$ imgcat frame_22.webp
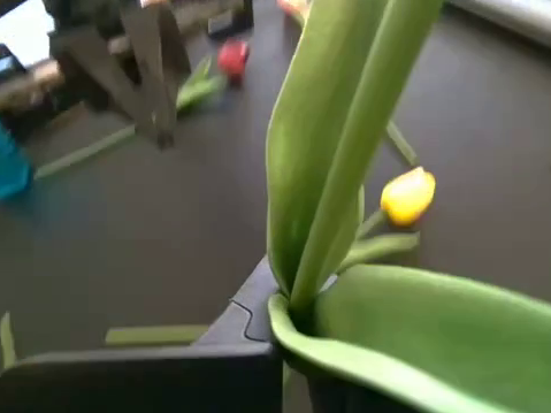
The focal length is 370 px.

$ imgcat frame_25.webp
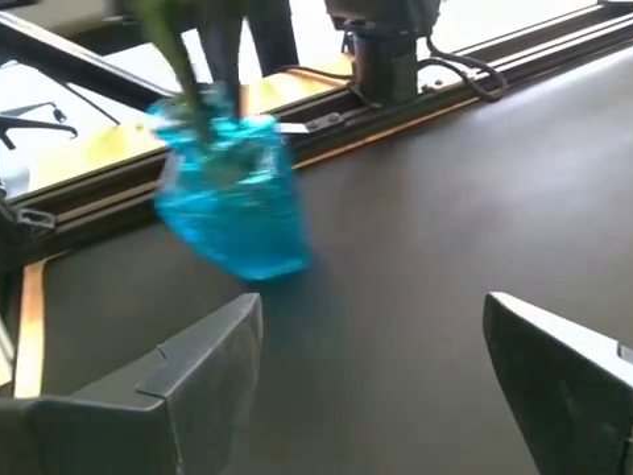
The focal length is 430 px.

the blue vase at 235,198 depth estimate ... 24.6 cm.
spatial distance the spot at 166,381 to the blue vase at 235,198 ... 19.0 cm.
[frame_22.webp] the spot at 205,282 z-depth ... 36.4 cm.
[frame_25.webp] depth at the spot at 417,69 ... 39.5 cm.
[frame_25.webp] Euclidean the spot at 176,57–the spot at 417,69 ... 25.5 cm.
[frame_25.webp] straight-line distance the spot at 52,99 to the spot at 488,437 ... 276.5 cm.
